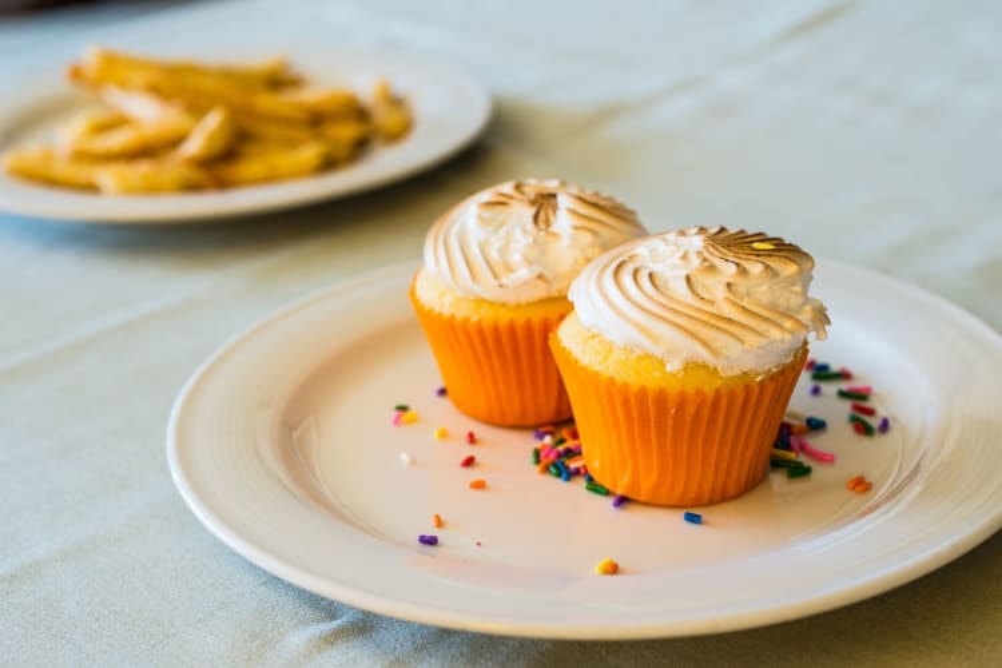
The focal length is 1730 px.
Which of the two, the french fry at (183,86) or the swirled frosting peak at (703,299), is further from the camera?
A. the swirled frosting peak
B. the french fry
B
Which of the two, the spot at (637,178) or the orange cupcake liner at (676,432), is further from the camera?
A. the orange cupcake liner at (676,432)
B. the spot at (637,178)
B
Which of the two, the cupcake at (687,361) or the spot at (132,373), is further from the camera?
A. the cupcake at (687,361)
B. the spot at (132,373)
B
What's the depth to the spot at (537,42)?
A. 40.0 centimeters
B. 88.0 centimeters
B
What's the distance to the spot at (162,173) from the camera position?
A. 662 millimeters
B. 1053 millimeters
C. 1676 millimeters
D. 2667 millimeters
A
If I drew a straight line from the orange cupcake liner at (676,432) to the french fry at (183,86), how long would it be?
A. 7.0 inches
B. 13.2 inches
B
